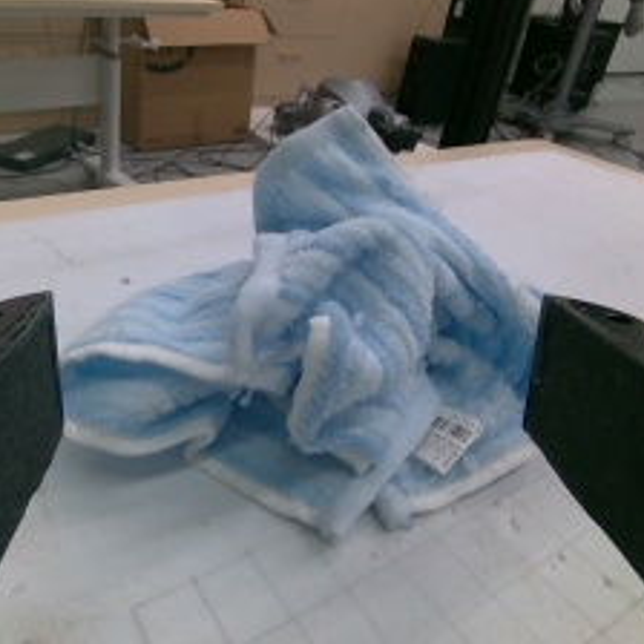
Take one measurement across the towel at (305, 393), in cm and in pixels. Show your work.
Actual size ≈ 12.9 cm
Endpoints: (216, 479), (468, 238)
Apparent size = √((468 − 216)² + (479 − 238)²) = 349 px
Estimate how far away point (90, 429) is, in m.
0.20
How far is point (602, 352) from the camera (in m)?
0.08
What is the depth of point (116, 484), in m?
0.21
